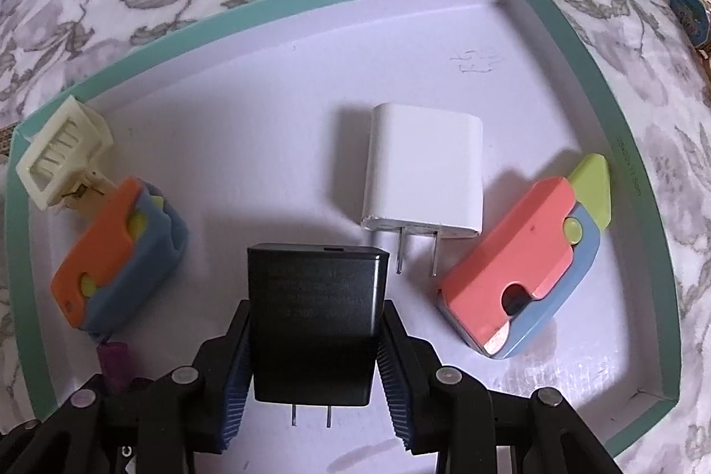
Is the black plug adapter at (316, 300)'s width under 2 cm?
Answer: no
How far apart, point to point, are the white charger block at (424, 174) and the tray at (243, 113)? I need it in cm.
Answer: about 8.5 cm
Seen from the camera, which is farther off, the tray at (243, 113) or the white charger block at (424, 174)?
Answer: the tray
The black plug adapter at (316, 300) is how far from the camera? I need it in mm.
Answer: about 99 mm
